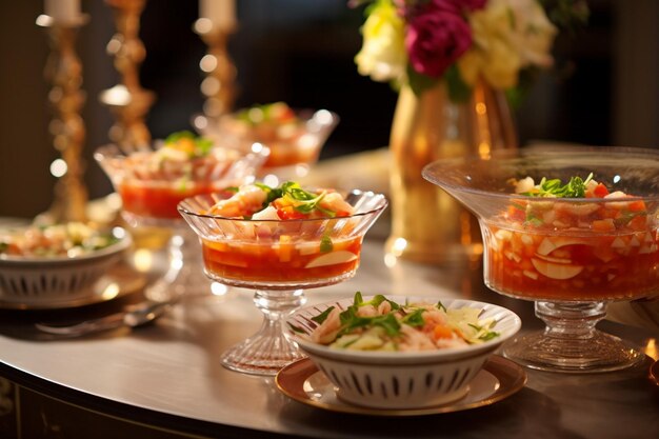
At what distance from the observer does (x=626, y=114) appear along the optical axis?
17.6 ft

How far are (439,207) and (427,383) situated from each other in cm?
113

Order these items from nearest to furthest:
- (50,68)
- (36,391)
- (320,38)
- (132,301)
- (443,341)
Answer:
1. (443,341)
2. (36,391)
3. (132,301)
4. (50,68)
5. (320,38)

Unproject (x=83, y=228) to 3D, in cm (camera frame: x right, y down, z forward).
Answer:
(-54, 2, 241)

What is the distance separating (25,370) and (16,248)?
50 centimetres

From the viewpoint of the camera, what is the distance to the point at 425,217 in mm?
2598

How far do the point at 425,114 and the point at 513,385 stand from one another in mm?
1070

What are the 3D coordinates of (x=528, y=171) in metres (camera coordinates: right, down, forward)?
(0.37, -0.09, 2.07)

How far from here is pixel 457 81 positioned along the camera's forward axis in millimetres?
2502

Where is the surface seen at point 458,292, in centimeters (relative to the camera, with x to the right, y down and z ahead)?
(27, 15, 228)

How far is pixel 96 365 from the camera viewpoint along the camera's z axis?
185cm

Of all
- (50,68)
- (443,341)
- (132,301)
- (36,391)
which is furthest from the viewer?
(50,68)

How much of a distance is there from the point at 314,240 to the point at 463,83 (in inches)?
34.2

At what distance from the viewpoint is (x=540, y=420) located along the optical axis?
5.07ft

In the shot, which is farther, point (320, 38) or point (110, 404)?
point (320, 38)

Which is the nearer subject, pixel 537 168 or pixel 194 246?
pixel 537 168

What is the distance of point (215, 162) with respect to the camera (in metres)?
2.33

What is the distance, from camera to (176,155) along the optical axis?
94.0 inches

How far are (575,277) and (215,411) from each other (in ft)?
1.99

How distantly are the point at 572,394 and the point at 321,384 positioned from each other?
38cm

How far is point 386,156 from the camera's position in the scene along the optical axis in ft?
12.1

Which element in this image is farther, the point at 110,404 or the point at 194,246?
the point at 194,246

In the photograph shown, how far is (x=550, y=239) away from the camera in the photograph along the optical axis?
1.74 m
